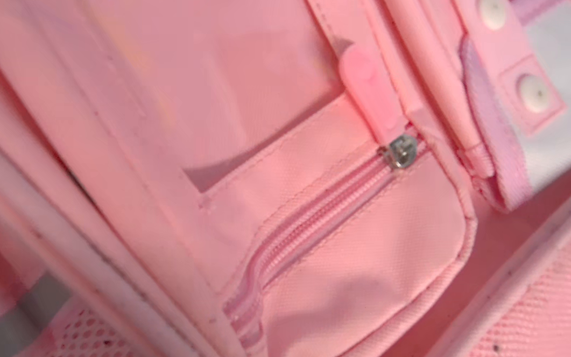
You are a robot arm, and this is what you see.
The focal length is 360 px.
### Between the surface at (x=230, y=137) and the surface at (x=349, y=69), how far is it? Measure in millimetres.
It's about 44 millimetres.

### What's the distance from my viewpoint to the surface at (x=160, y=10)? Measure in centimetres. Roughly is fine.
Roughly 10 centimetres from the viewpoint.

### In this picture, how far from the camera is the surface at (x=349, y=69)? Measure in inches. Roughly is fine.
The camera is 5 inches from the surface at (x=349, y=69).

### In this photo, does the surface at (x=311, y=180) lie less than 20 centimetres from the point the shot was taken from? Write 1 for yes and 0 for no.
1

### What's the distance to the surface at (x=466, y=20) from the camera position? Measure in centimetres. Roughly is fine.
It's 13 centimetres away.

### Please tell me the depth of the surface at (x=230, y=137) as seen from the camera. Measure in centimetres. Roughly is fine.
I'd estimate 11 centimetres.

